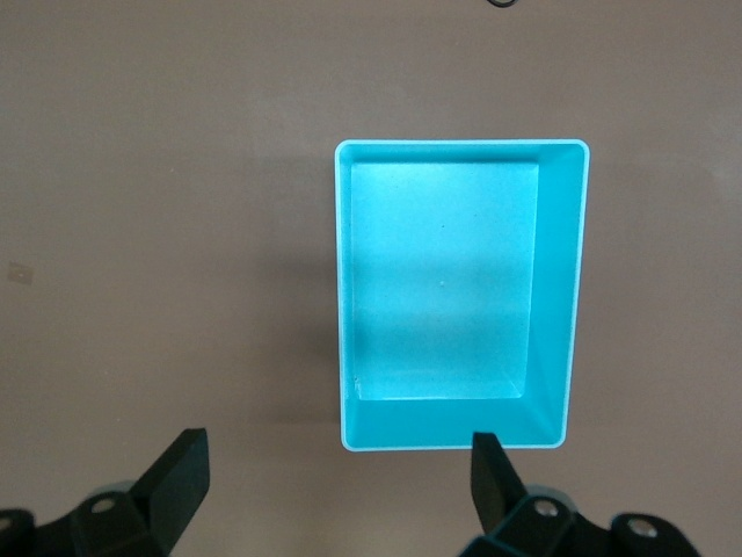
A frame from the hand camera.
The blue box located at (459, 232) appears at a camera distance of 538 mm.
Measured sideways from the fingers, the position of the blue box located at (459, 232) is 117 mm to the right.
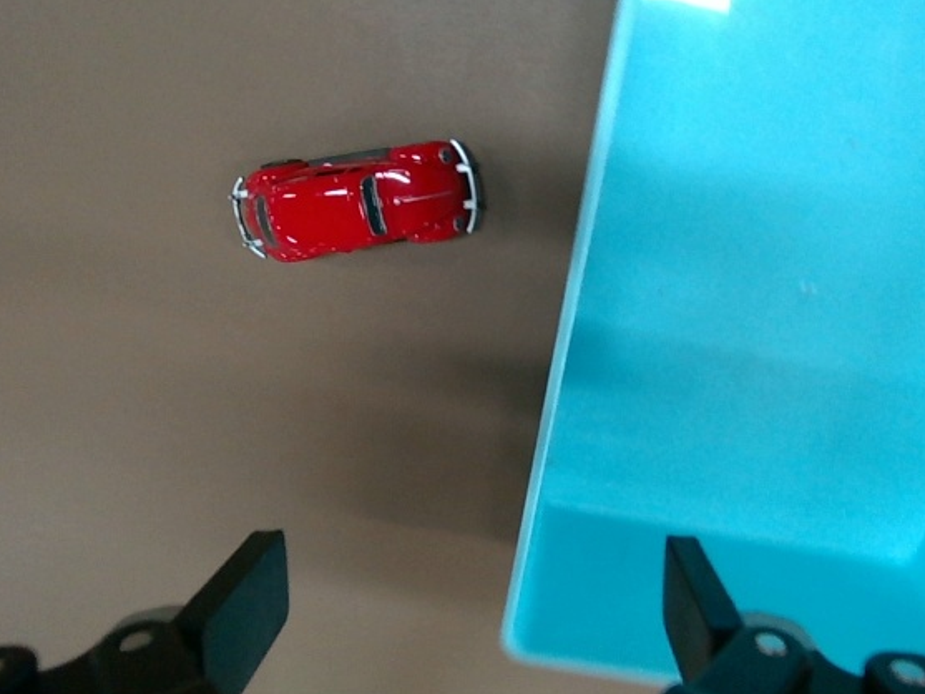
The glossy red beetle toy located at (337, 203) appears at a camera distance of 278 mm.
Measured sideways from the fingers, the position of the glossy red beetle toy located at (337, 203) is 69 mm to the left.
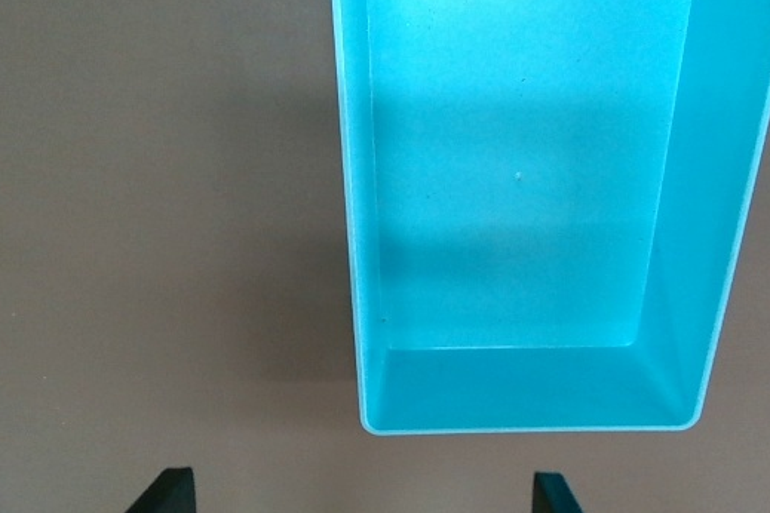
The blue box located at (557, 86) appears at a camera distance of 409 mm.
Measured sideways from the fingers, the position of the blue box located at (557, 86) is 120 mm to the right.
